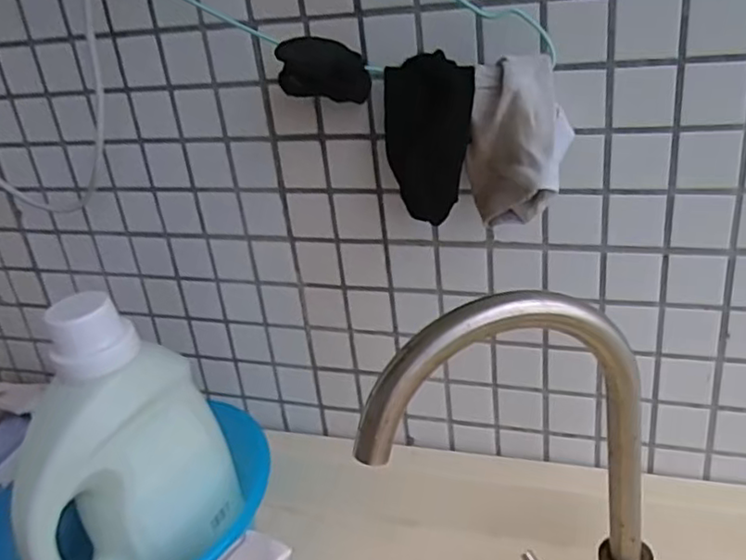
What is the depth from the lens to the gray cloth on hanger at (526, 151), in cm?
47.4
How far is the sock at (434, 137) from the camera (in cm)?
49.9
